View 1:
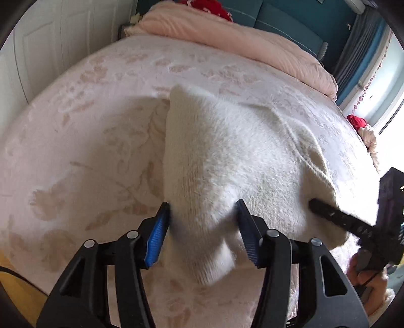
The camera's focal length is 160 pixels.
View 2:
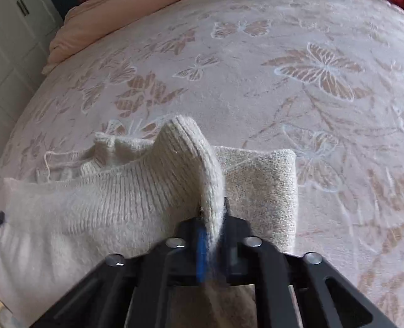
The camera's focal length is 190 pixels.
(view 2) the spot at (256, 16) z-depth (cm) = 34
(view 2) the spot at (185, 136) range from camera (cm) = 14
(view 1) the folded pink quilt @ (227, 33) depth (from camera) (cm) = 61
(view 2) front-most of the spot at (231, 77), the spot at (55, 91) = spot at (231, 77)
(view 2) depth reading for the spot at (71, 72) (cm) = 53
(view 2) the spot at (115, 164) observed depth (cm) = 20
